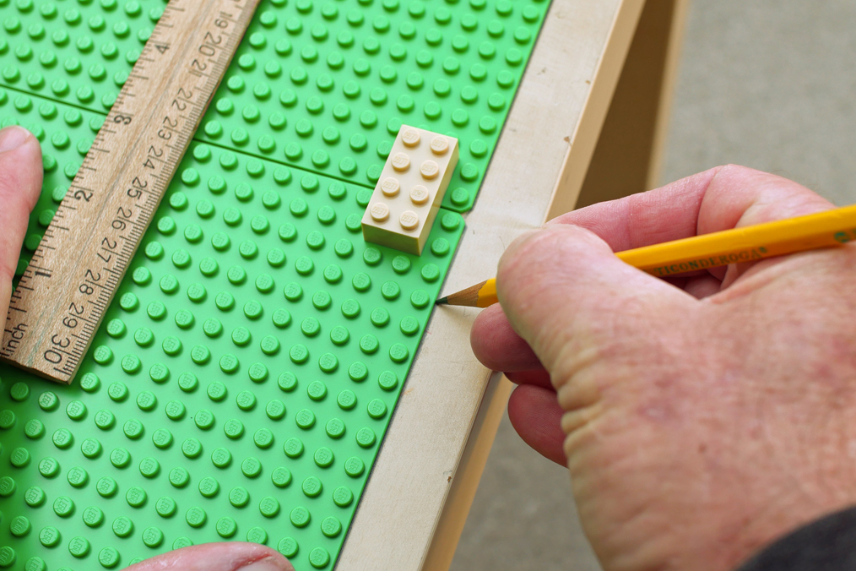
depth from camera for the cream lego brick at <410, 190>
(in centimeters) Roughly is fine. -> 21 cm, roughly.
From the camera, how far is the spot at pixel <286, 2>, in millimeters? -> Maybe 247 mm.
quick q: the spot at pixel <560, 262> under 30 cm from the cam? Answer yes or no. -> Yes.
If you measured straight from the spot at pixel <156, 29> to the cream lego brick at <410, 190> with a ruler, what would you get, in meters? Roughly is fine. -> It comes to 0.09 m.
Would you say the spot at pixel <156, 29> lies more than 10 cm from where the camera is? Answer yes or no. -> Yes.
